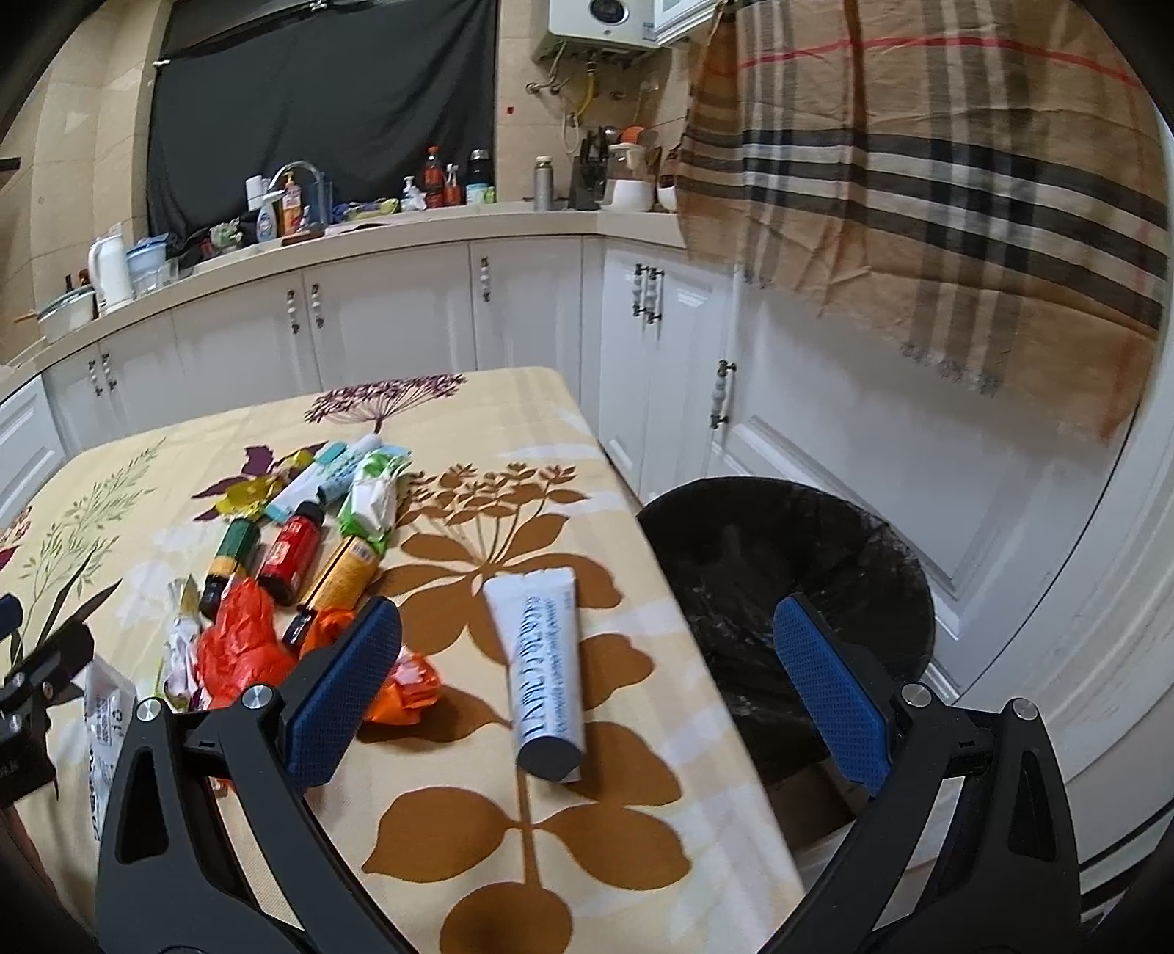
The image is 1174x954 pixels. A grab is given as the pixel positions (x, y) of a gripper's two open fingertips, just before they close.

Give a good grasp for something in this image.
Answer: [[478, 661], [605, 658]]

